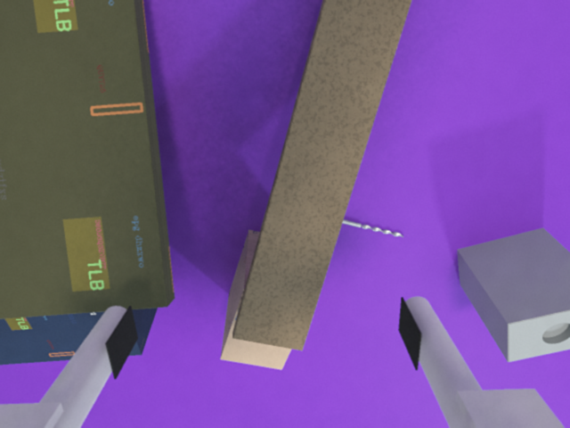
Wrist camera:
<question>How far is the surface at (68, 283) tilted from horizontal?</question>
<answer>Roughly 26 deg</answer>
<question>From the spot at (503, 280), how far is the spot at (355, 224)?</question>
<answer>Roughly 10.0 centimetres</answer>
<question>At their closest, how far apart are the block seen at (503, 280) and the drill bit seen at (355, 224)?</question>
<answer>Roughly 4.5 centimetres</answer>
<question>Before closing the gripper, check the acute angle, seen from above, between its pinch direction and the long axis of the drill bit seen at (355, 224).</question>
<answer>Roughly 19 deg</answer>
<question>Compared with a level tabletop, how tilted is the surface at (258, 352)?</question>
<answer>Roughly 0 deg</answer>
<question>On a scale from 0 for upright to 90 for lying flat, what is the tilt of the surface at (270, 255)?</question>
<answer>Roughly 71 deg</answer>
